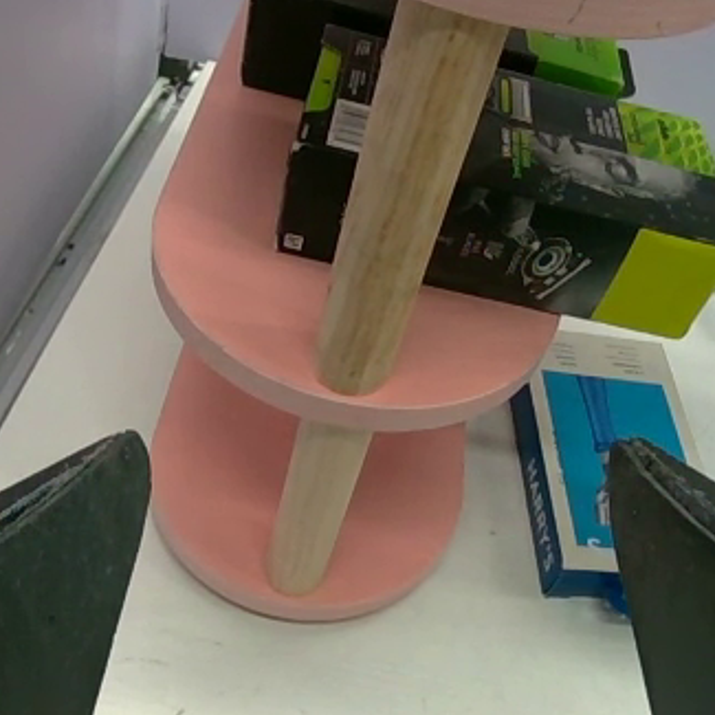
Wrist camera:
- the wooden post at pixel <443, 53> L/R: right
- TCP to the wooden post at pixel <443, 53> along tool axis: 11.5 cm
